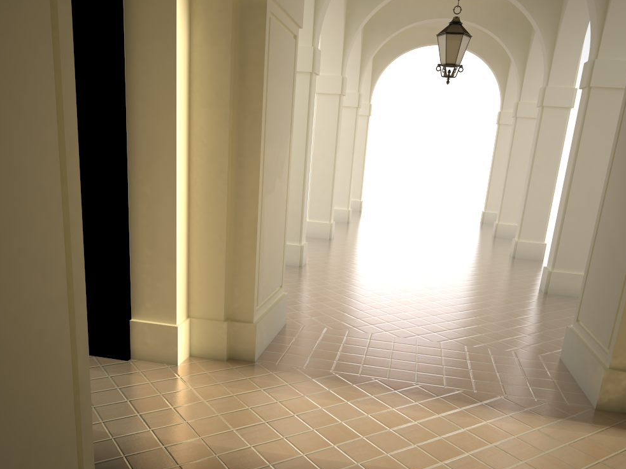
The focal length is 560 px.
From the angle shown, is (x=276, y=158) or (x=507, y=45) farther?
(x=507, y=45)

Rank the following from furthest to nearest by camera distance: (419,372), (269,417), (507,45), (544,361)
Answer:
(507,45) > (544,361) > (419,372) > (269,417)

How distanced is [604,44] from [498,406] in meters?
7.15

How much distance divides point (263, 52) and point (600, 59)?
675cm

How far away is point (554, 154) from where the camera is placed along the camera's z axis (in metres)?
13.6

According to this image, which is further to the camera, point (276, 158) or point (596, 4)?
point (596, 4)

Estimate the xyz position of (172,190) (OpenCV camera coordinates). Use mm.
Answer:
(-1353, -412, 5481)

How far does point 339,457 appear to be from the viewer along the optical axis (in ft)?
13.5

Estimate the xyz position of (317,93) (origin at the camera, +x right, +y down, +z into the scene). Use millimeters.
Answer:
(108, -3422, 14484)

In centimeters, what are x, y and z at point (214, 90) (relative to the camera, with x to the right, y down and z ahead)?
(-94, -135, 558)

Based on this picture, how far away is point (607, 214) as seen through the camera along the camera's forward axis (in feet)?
20.2

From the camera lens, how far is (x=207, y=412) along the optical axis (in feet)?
15.4

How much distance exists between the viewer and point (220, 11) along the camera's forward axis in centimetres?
548

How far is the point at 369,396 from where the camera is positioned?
5.27 m

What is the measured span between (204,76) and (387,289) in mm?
5367

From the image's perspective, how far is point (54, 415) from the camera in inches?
99.9

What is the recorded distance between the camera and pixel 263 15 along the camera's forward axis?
18.1 feet

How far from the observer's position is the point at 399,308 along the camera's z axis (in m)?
8.56

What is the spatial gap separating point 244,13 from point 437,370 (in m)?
4.10

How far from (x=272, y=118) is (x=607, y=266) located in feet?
12.5

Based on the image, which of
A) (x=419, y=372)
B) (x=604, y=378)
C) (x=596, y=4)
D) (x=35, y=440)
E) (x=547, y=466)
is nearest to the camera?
(x=35, y=440)

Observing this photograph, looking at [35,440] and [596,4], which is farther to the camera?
[596,4]

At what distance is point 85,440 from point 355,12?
516 inches
